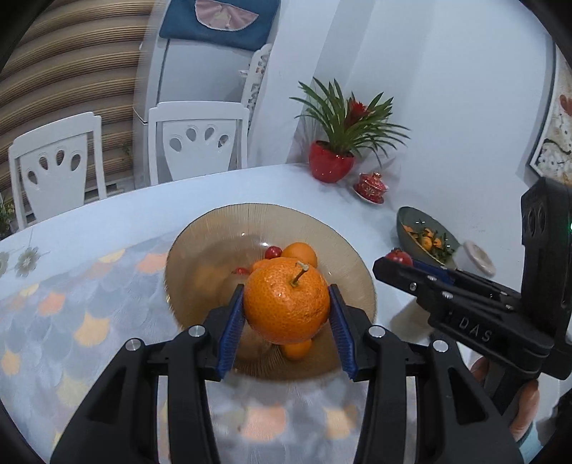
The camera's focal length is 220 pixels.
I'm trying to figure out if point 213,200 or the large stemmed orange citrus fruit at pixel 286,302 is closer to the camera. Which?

the large stemmed orange citrus fruit at pixel 286,302

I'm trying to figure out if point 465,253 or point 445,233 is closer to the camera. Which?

point 465,253

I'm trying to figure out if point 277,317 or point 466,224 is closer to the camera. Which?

point 277,317

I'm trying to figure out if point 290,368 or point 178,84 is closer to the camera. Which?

point 290,368

